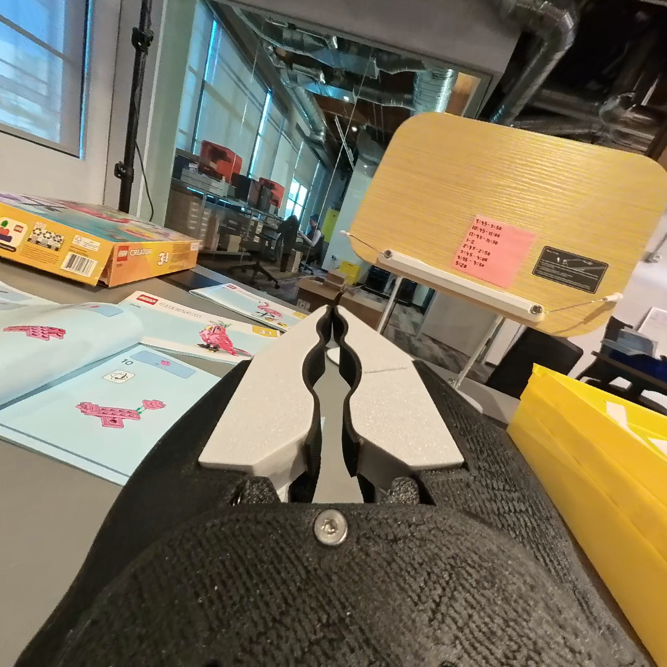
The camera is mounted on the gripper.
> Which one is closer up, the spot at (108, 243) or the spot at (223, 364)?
the spot at (223, 364)
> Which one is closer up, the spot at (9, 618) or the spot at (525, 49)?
the spot at (9, 618)
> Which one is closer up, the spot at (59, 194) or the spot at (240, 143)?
the spot at (59, 194)
